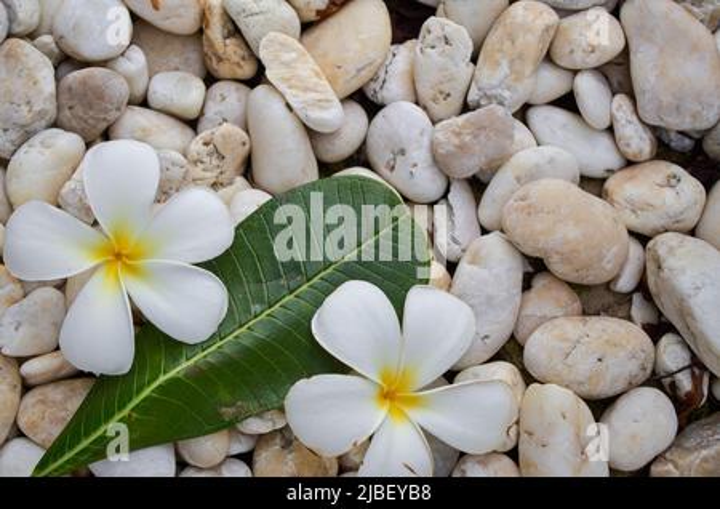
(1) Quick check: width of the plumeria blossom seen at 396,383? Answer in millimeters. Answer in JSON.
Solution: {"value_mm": 72}
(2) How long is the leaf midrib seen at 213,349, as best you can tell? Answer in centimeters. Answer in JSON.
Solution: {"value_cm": 15.2}
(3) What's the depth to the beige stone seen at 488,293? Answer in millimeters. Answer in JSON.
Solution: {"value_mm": 581}
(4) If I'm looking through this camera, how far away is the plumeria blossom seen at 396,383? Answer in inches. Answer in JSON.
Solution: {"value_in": 22.0}
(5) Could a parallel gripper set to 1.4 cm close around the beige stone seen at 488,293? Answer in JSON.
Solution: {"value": false}
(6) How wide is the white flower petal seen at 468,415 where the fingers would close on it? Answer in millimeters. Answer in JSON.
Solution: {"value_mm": 23}
